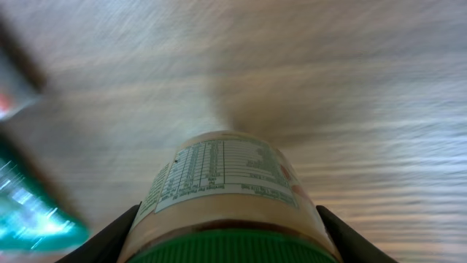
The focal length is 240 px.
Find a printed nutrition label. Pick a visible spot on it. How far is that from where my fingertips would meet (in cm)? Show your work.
Where the fingertips would meet: pixel (230, 218), depth ≈ 9.5 cm
Printed nutrition label: pixel (228, 165), depth ≈ 7.7 cm
Forward = object depth - fingertip depth = 7.7 - 9.5 = -1.8 cm
Right of the fingertips ≈ -0.1 cm
Down from the fingertips ≈ -2.4 cm
Straight-line distance = sqrt(forward^2 + right^2 + down^2) = sqrt((-1.8)^2 + (-0.1)^2 + (-2.4)^2) = 3.0 cm
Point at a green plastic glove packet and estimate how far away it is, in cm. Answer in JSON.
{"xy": [39, 229], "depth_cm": 23.0}
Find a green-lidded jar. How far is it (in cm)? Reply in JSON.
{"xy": [228, 211], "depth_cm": 5.9}
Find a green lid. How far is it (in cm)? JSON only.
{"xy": [232, 245], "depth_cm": 5.2}
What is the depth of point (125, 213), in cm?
8.2
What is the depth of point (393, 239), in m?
0.171
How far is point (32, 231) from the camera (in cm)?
23.3
